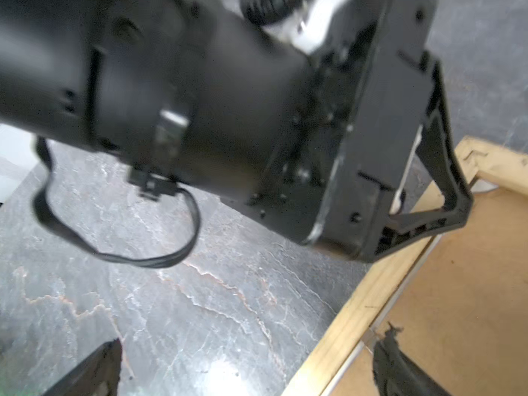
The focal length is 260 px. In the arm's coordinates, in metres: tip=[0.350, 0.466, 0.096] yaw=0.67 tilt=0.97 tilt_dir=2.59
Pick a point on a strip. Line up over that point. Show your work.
Strip: at (342, 315)
Going straight down, the gripper lands at: (298, 347)
Error right in the image ~ 0.031 m
Error up in the image ~ 0.015 m
Image right, in the arm's axes = (cos(yaw), sin(yaw)) = (cos(0.67), sin(0.67)) = (0.784, 0.621)
Image up, in the arm's axes = (-sin(yaw), cos(yaw)) = (-0.621, 0.784)
Move = error right * image right + error up * image up = 0.031 * (0.784, 0.621) + 0.015 * (-0.621, 0.784) = (0.015, 0.031) m
New position = tip + move = (0.350, 0.466) + (0.015, 0.031) = (0.365, 0.497) m
Distance to move = sqrt(0.015**2 + 0.031**2) = 0.034 m
Lined up before the move (within 0.02 m)? 0.034 >= 0.02, so no
